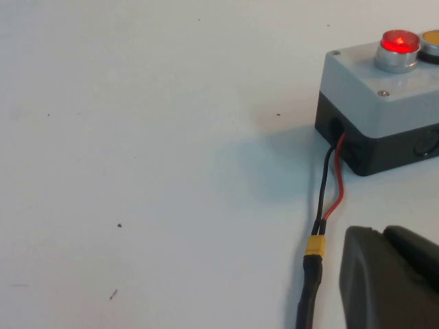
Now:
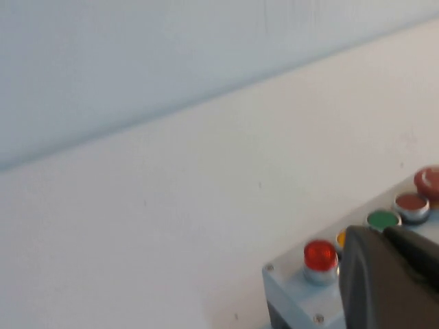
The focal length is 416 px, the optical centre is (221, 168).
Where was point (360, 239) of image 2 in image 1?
on the gripper
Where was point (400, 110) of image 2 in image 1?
out of view
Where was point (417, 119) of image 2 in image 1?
out of view
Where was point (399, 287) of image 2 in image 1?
on the gripper
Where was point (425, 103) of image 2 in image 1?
out of view
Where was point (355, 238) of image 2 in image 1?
on the gripper
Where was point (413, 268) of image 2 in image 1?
on the gripper
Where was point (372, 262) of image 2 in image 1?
on the gripper
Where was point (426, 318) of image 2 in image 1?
on the gripper
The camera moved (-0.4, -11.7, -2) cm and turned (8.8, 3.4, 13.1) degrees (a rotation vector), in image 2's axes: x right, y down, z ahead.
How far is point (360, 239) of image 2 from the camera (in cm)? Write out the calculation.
In image 1: it moves with the camera, so can't triangulate
Depth by eye ≈ 10.6 cm
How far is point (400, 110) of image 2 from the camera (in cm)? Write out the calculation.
In image 1: out of view, so can't triangulate
Depth by eye ≈ 52.5 cm
